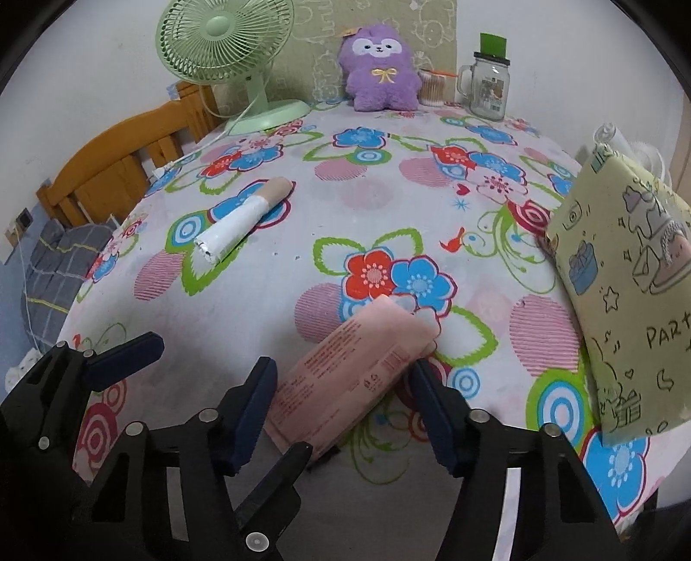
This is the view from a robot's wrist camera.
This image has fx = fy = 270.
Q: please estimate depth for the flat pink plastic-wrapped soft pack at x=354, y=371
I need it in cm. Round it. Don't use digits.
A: Twelve centimetres.
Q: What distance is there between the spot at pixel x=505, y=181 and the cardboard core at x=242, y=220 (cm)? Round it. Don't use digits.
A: Twenty-six centimetres.
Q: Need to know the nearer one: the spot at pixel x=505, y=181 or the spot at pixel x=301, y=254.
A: The spot at pixel x=301, y=254.
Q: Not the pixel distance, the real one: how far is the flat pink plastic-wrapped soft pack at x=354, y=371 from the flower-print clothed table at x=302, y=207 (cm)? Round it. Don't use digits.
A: Fifteen centimetres.
